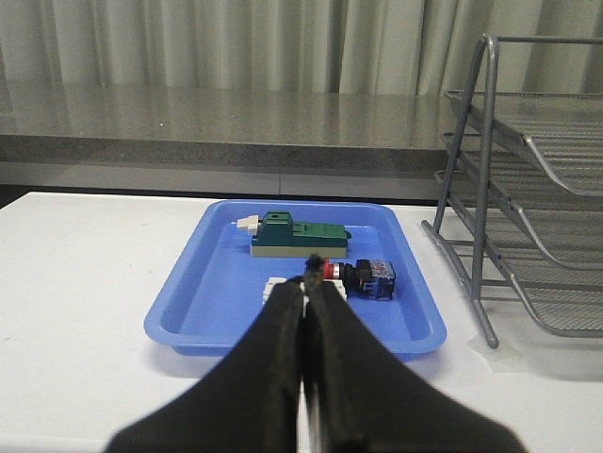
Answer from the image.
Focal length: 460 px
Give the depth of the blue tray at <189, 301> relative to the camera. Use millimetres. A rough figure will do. 455 millimeters.
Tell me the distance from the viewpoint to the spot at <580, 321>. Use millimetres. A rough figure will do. 434 millimeters.
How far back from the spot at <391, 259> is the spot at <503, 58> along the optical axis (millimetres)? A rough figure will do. 681 millimeters.
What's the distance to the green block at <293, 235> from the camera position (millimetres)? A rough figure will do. 544 millimeters.
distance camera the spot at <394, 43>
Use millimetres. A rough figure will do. 1167 millimeters.
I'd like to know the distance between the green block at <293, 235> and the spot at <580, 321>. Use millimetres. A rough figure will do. 299 millimeters.
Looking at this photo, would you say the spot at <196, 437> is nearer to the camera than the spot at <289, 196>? Yes.
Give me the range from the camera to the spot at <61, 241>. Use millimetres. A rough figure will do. 579 millimeters.
